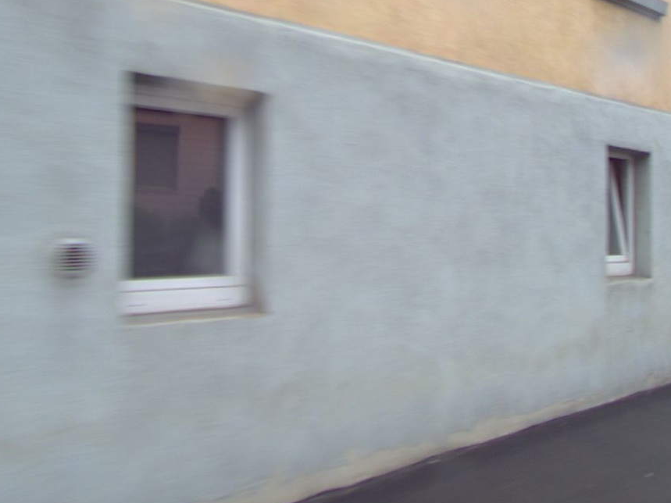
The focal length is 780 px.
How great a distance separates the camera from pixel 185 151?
3312 mm

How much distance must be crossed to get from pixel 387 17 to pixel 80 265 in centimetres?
204

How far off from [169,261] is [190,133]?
1.76 ft

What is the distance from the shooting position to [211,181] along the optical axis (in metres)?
3.41

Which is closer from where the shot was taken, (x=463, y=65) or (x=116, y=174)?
(x=116, y=174)

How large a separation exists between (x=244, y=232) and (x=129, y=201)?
70cm

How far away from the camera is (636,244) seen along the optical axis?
5970 millimetres

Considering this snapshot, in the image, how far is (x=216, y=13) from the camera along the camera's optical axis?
3161mm

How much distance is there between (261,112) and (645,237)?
3.67 m

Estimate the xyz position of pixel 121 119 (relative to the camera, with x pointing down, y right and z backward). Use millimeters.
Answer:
(-484, -816, -2902)

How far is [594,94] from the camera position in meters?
5.24

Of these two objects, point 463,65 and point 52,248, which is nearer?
point 52,248

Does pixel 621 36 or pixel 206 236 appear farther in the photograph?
pixel 621 36

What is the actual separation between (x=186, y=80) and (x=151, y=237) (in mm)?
648

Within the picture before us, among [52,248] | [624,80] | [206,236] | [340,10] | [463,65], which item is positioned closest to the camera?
[52,248]

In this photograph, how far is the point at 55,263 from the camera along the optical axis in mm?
2753

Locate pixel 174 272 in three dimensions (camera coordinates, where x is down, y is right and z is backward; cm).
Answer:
(8, -69, -328)

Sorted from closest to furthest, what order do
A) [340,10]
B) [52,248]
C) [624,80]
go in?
[52,248], [340,10], [624,80]

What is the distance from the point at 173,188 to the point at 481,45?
7.04ft

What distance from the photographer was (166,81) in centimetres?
317

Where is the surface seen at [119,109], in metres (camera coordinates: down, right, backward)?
(-0.52, -0.83, -2.91)

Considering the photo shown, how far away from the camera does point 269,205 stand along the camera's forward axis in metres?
3.44

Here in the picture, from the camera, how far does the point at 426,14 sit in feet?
13.6
